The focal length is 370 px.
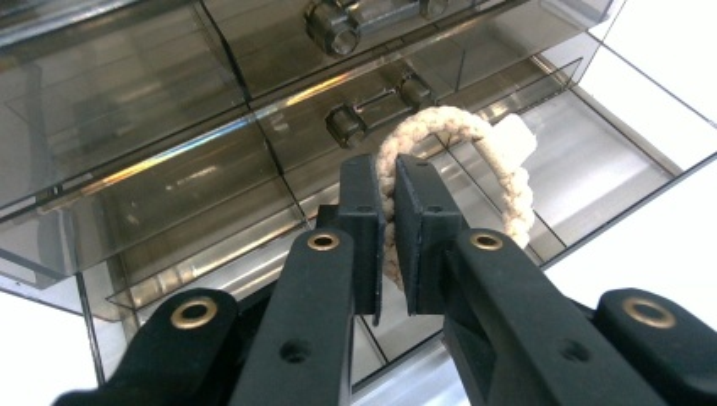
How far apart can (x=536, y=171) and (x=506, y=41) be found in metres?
0.06

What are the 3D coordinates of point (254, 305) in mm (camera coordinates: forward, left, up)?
(70, 20, -20)

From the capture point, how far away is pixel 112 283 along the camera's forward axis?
5.20 inches

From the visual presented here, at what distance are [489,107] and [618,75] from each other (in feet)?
0.26

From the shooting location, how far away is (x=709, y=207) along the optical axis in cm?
15.3

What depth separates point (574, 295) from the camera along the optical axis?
13.9 cm

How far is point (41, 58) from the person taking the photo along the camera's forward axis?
0.07 metres

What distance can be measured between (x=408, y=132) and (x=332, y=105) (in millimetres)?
24

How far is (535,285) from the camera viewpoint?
2.50 inches

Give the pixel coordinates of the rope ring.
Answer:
(474, 161)

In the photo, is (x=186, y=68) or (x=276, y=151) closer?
(x=186, y=68)

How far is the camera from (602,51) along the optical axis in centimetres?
20.5

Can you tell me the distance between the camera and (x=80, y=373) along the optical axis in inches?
5.33

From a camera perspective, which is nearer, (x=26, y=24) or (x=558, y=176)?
(x=26, y=24)

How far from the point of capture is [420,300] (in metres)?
0.09

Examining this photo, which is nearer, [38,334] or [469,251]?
[469,251]

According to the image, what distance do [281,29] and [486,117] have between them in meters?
0.12

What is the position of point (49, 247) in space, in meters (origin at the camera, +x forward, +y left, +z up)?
(0.099, 0.084, -0.012)
